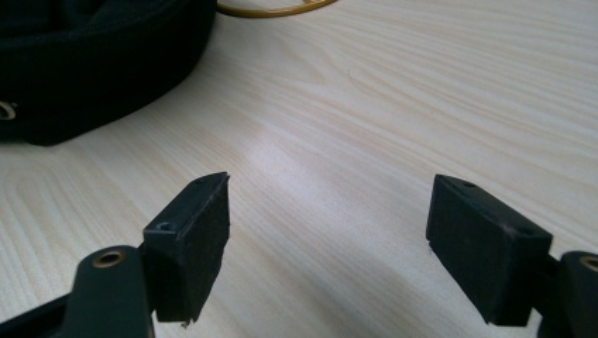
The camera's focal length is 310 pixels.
Quick one: the spot at (x=538, y=44) nearer the lens than the spot at (x=422, y=254)? Write 1 for yes and 0 for no.
=> 0
Taking the spot at (x=381, y=240) as the closer one, how much farther is the spot at (x=454, y=151)? A rough figure will do.
=> about 0.02 m
Give me the depth of the spot at (x=117, y=169). A rough figure will do.
=> about 0.18 m
